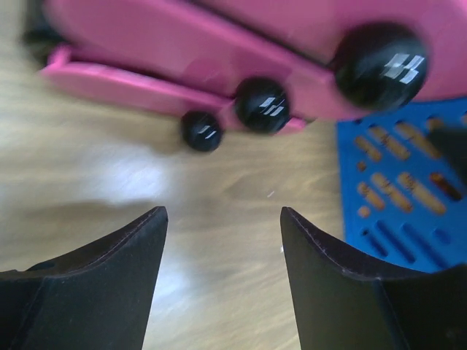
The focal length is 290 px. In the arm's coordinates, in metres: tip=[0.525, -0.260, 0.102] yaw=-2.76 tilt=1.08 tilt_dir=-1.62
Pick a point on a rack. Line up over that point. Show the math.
Rack: pixel (408, 197)
Going straight down, the gripper lands at: (162, 208)
Gap right in the picture ~ 0.227 m
Gap up in the picture ~ 0.006 m
Picture right, in the arm's axes = (cos(yaw), sin(yaw)) = (cos(-2.76), sin(-2.76)) = (-0.928, -0.372)
Picture up, in the arm's axes = (-sin(yaw), cos(yaw)) = (0.372, -0.928)
Move = gap right * picture right + gap up * picture up = 0.227 * (-0.928, -0.372) + 0.006 * (0.372, -0.928) = (-0.208, -0.090) m
Target = tip + move = (0.525, -0.260) + (-0.208, -0.090) = (0.317, -0.350) m
Length of the move = sqrt((-0.208)**2 + (-0.090)**2) = 0.227 m
Lined up before moving (within 0.02 m)? 0.227 >= 0.02, so no
